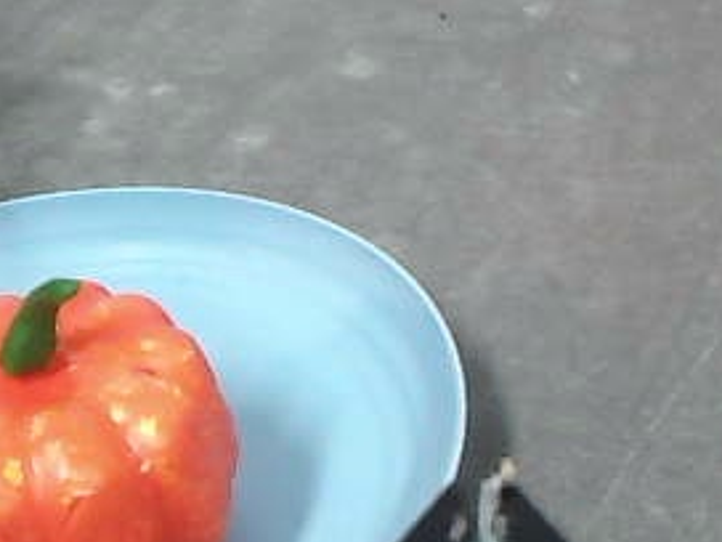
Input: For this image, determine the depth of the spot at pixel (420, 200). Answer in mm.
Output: 393
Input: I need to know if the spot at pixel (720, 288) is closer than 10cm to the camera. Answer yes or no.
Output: no
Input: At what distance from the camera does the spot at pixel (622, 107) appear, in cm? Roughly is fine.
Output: 43
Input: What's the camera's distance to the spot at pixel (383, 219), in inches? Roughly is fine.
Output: 15
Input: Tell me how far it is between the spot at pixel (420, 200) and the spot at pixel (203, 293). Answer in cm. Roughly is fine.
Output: 8
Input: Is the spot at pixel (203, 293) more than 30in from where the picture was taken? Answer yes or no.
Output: no
